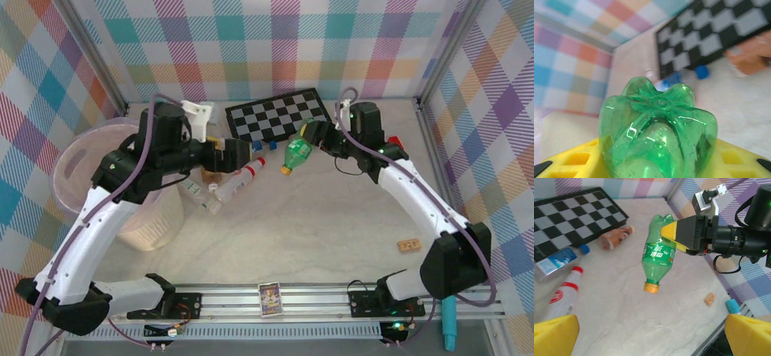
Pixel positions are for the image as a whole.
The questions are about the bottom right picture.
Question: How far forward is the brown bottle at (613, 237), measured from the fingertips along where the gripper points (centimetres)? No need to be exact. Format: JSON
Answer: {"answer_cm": 42}

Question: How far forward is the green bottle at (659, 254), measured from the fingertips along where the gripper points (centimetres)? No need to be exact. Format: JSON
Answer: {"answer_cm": 19}

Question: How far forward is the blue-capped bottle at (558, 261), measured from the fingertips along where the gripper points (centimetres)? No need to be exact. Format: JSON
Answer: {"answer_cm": 29}

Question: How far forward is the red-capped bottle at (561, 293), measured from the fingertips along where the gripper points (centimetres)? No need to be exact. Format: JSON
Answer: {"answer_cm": 23}

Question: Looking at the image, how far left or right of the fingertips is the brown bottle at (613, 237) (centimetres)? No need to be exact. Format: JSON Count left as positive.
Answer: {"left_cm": 12}

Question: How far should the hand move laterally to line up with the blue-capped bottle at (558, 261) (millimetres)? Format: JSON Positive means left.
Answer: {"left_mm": 246}

